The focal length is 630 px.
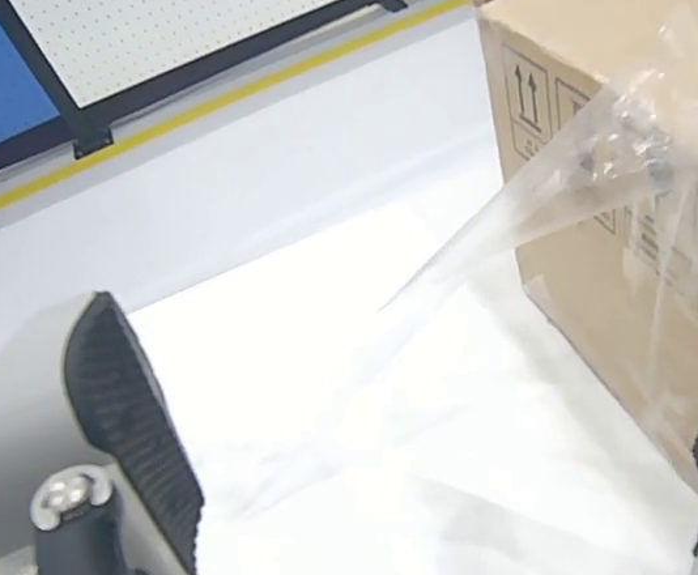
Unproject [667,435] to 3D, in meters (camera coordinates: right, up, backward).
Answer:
(0.131, -0.061, -0.243)

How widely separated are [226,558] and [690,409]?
0.213m

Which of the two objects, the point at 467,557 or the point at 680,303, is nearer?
the point at 680,303

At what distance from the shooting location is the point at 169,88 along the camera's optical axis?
225.1cm

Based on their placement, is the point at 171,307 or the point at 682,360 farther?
the point at 171,307

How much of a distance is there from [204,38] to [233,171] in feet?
2.106

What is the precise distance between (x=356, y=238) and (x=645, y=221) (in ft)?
0.838

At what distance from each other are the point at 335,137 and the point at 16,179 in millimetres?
1148

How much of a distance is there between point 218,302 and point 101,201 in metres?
1.669

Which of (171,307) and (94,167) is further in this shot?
(94,167)

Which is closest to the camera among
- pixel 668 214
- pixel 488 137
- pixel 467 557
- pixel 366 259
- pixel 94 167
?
pixel 668 214

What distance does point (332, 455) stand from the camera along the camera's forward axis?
31.2 centimetres

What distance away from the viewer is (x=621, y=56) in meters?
0.184

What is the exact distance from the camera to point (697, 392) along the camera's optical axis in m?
0.206

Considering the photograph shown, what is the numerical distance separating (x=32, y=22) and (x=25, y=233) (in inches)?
25.59

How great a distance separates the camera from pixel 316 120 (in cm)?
193.3

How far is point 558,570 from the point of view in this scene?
0.778 ft

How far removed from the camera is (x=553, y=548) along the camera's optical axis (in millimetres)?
244

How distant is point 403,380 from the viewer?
1.089ft

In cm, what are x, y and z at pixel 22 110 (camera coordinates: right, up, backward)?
(-104.8, 56.9, -212.3)

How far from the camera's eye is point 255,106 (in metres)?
2.097

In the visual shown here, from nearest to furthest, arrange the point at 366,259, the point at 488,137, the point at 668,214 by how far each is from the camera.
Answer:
1. the point at 668,214
2. the point at 366,259
3. the point at 488,137

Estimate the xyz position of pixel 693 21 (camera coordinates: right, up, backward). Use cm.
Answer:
(9.9, 7.8, -17.2)
